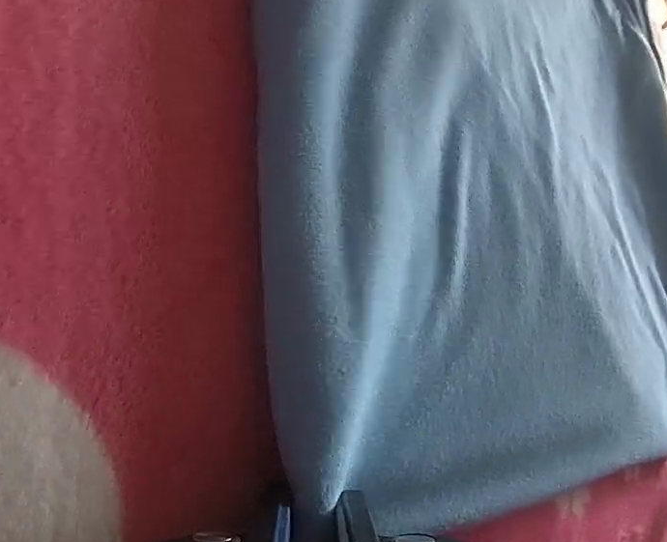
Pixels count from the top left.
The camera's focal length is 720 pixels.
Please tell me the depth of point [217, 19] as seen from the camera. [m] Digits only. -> 0.144
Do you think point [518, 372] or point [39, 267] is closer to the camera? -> point [39, 267]
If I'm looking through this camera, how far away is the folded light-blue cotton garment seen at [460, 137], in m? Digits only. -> 0.176
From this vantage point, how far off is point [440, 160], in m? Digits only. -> 0.169
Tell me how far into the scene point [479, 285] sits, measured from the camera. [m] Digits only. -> 0.177
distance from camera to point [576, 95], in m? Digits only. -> 0.228
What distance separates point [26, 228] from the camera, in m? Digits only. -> 0.109
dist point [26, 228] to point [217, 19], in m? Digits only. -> 0.063
